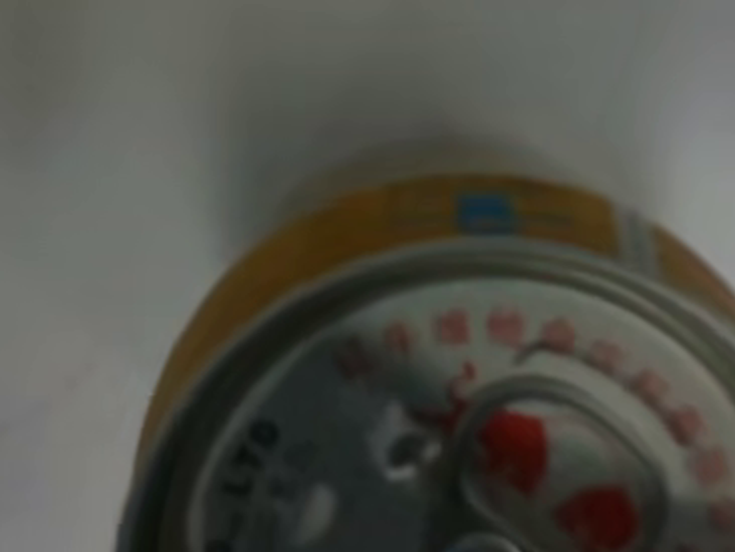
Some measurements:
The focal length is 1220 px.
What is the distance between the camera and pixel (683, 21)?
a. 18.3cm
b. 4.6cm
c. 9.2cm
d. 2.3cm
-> a
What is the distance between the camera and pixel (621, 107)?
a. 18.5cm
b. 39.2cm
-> a
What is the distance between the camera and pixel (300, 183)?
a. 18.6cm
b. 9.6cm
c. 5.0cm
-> a
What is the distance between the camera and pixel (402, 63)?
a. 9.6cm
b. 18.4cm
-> b
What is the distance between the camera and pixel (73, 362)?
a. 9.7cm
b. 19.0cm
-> b
